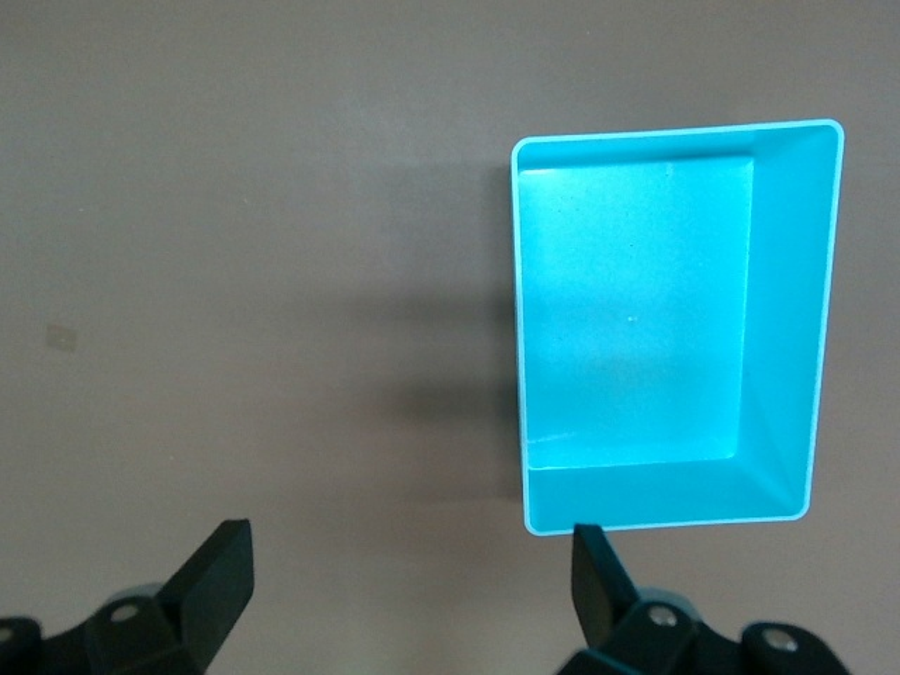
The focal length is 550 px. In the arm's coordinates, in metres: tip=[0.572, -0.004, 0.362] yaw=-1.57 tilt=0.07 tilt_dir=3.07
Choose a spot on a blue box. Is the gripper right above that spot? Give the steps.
Blue box: pixel (788, 339)
Spot straight below the gripper: (440, 330)
Gap right in the picture ≈ 0.296 m
Gap up in the picture ≈ 0.001 m
Picture right, in the arm's axes = (cos(yaw), sin(yaw)) = (cos(-1.57), sin(-1.57)) = (0.001, -1.000)
Picture up, in the arm's axes = (-sin(yaw), cos(yaw)) = (1.000, 0.001)
Move = gap right × picture right + gap up × picture up = 0.296 × (0.001, -1.000) + 0.001 × (1.000, 0.001) = (0.001, -0.296) m
New position = tip + move = (0.572, -0.004) + (0.001, -0.296) = (0.573, -0.300) m
Distance to move = √(0.001² + (-0.296)²) = 0.296 m
Lined up (within 0.02 m)? 0.296 ≥ 0.02, so no
